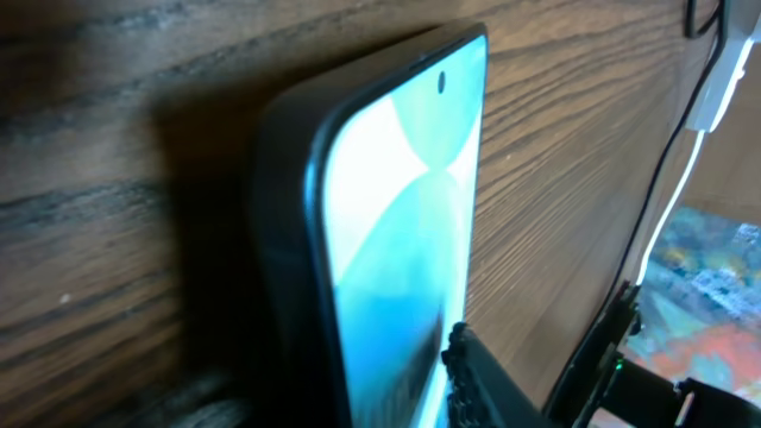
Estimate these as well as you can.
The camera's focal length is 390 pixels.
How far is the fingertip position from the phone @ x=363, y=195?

About 5.4 cm straight-line.

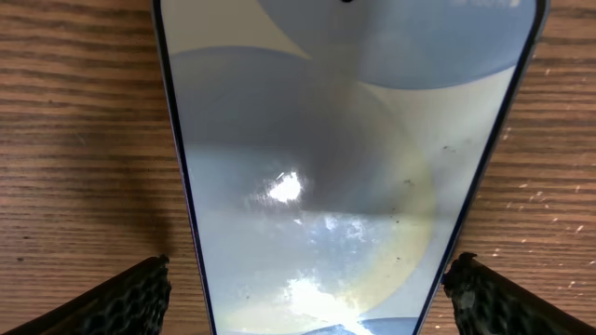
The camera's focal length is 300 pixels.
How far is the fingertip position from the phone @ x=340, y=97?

About 5.7 cm straight-line.

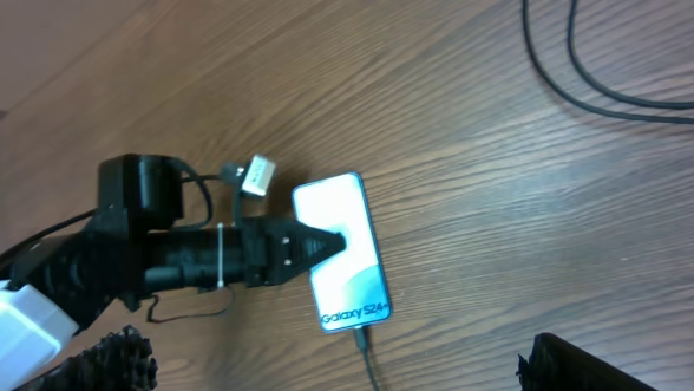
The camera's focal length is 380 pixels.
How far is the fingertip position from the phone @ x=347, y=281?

About 31.7 cm straight-line.

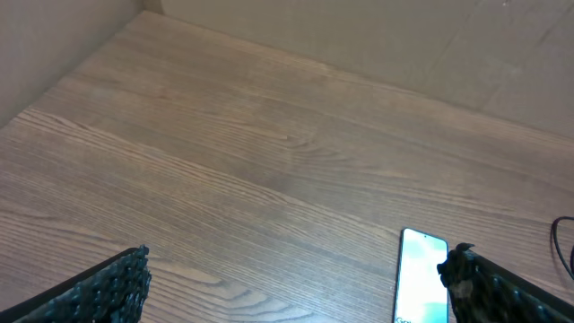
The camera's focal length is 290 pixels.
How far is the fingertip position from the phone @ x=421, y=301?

About 42.2 cm straight-line.

